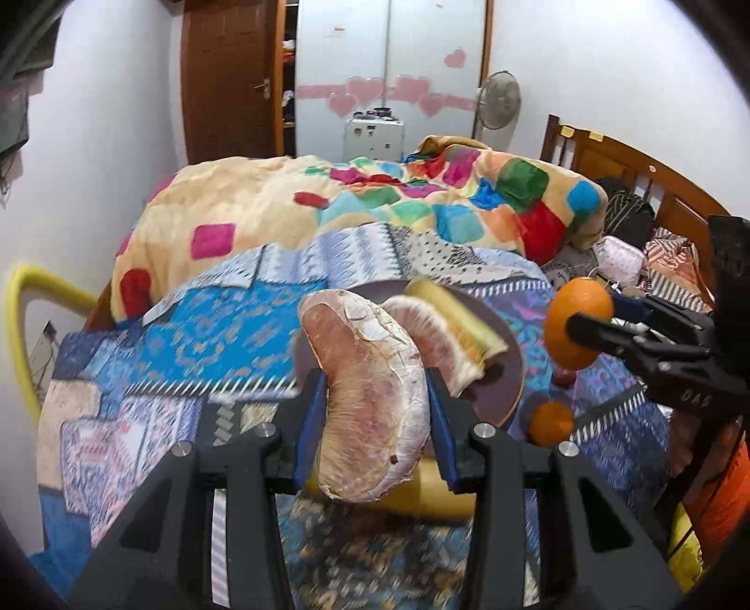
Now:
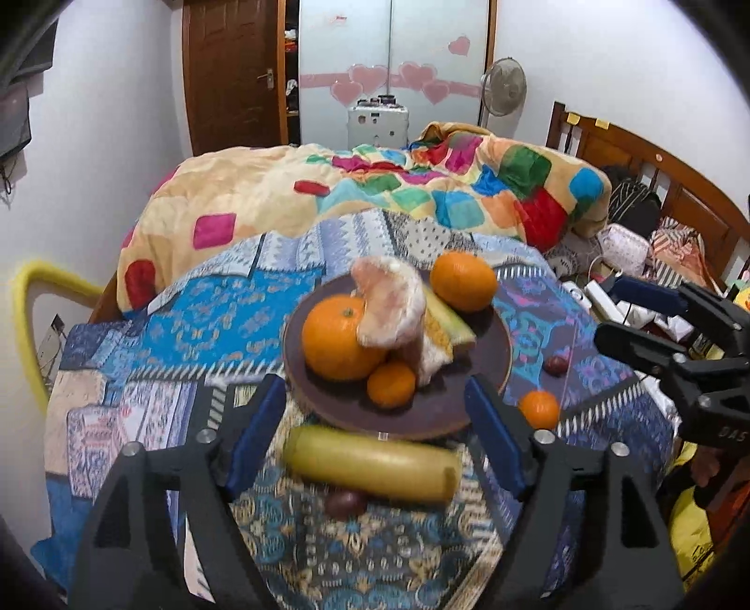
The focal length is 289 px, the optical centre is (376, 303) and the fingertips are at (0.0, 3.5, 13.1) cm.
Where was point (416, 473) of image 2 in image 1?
[441, 489]
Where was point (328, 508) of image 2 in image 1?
[349, 529]
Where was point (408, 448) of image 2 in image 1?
[431, 464]
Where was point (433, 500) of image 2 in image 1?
[458, 515]
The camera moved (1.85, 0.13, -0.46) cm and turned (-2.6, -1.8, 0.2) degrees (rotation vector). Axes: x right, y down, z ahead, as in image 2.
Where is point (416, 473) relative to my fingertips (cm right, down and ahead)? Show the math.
In image 1: (441, 489)
Lens distortion: too large to triangulate
Estimated depth ~ 14.0 cm
Right of the camera ~ 2.2 cm
Down from the camera ~ 9.5 cm
Offset = (right, down, depth) - fingertips = (2.2, 9.5, 14.0) - (0.0, 3.5, 13.1) = (2.2, 6.0, 0.9) cm
Would the fingertips close on that exact spot? no
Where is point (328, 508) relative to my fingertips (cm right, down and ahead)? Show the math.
In image 1: (349, 529)
Lens distortion: too large to triangulate
Estimated depth ~ 14.3 cm
Right of the camera ~ -2.9 cm
Down from the camera ~ 12.7 cm
Offset = (right, down, depth) - fingertips = (-2.9, 12.7, 14.3) - (0.0, 3.5, 13.1) = (-2.9, 9.2, 1.2) cm
Would the fingertips close on that exact spot? no
